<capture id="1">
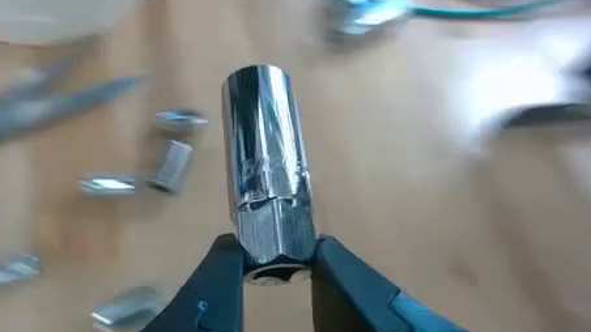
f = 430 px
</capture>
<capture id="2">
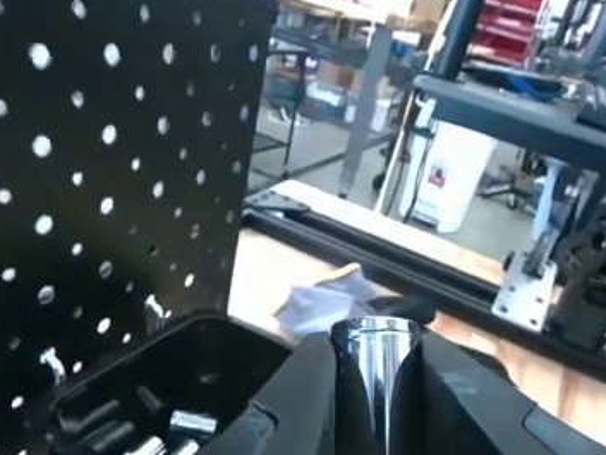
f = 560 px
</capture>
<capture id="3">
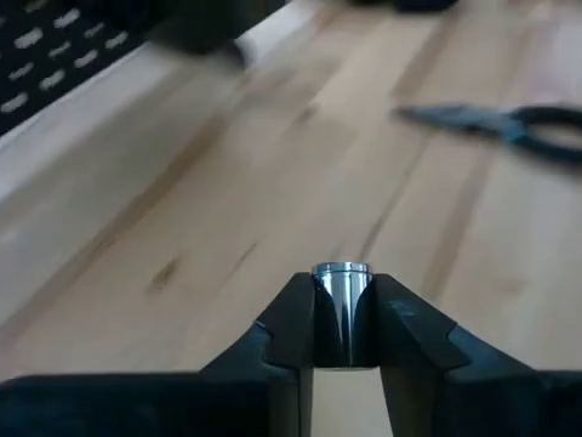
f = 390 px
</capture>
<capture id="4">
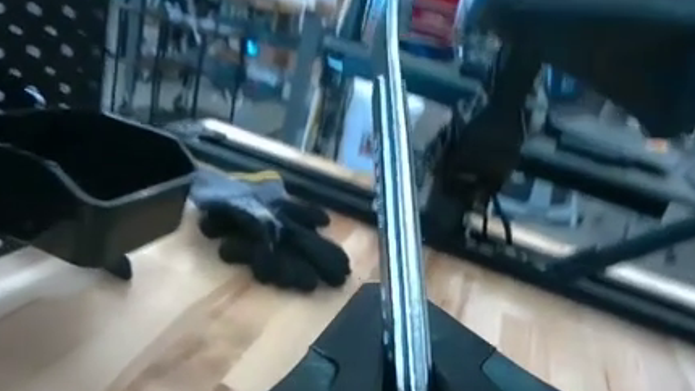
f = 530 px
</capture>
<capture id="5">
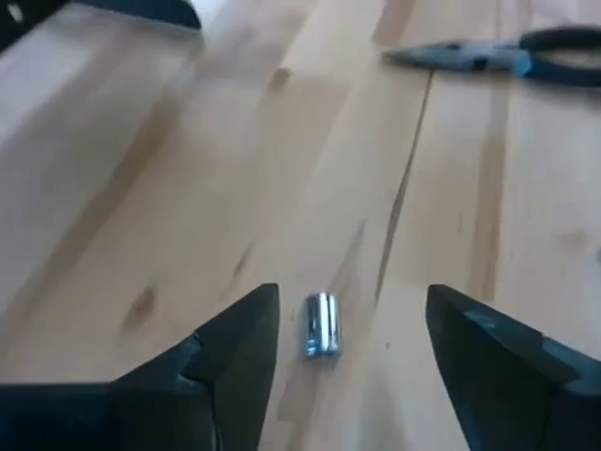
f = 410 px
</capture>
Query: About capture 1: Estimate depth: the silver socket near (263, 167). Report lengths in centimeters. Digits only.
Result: 10.6
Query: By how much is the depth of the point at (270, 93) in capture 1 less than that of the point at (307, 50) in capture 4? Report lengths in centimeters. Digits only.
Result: 272.8
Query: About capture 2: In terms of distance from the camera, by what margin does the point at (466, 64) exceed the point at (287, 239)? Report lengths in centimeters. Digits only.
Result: 44.0
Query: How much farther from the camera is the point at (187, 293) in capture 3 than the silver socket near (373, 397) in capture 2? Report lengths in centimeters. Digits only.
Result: 10.8
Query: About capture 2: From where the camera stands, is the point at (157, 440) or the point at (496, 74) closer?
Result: point at (157, 440)
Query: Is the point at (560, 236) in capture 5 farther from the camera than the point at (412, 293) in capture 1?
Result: no
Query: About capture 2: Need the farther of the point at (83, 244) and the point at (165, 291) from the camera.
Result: point at (165, 291)
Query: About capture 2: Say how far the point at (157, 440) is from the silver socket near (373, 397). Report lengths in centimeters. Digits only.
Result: 16.2
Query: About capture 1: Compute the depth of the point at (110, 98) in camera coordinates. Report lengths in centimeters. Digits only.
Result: 23.6
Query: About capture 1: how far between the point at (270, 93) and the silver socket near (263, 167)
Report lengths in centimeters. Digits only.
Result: 2.3
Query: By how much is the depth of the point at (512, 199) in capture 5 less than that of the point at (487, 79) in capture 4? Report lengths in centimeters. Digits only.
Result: 36.6
